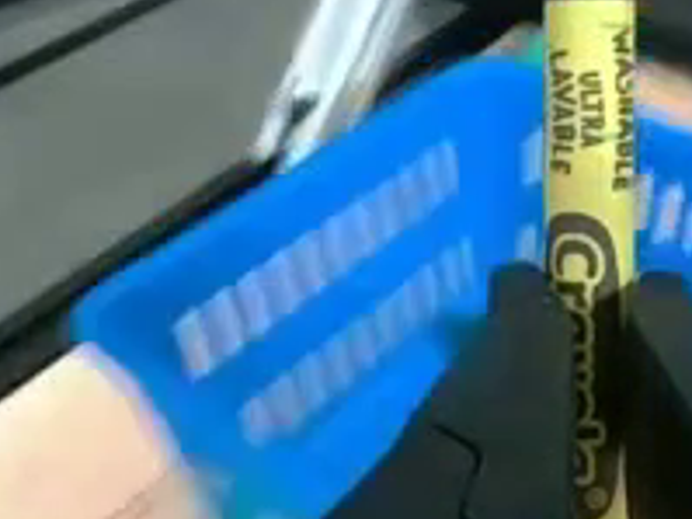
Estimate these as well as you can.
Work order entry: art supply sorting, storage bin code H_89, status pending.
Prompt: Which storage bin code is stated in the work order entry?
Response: H_89

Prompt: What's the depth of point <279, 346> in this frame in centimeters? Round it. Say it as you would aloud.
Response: Twenty-two centimetres

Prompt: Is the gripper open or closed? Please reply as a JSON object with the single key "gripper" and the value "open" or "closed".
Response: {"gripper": "closed"}

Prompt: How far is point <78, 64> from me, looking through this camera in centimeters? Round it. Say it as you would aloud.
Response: Two hundred ten centimetres

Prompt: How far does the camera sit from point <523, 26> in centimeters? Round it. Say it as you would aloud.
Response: Thirty-seven centimetres

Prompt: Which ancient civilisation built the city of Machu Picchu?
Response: Machu Picchu was built by the Inca civilisation.

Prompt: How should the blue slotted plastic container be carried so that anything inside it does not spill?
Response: Upright and level

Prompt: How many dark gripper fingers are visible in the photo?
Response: Two

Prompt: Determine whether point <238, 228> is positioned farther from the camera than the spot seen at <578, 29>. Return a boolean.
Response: True

